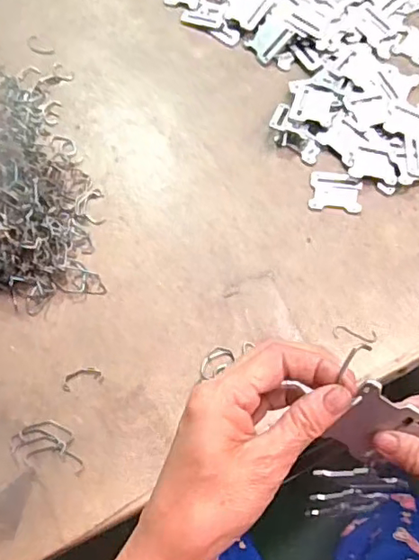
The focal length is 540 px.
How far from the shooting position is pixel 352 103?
1.890 feet

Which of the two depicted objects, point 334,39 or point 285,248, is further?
point 334,39

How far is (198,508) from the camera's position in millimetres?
237

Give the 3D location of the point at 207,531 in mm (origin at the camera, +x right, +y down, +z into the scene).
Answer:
(-1, 112, 237)

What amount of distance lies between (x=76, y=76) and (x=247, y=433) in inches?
20.59

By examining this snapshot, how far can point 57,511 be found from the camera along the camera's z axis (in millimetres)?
432

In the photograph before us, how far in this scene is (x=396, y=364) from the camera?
0.462 metres

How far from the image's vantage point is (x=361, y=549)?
70.7 cm

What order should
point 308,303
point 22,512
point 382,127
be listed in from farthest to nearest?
point 382,127 > point 308,303 > point 22,512

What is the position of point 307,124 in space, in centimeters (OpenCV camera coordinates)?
(10.4, -16.2, 57.1)

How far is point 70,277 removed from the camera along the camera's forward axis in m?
0.524

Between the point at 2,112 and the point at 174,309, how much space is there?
30.4 cm

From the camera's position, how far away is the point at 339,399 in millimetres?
254

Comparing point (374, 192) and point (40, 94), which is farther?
point (40, 94)

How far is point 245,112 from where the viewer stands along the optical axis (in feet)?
1.975

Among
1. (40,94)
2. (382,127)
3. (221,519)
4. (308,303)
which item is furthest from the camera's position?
(40,94)

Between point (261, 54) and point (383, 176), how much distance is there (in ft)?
0.697

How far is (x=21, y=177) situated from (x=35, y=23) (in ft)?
0.909

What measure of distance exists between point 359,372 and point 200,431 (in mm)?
255

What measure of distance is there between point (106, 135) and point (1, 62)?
0.167 m

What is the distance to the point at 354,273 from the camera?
0.504m

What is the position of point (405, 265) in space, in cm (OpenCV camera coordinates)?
(18.6, -1.4, 50.4)

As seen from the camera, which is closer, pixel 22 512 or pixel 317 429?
pixel 317 429
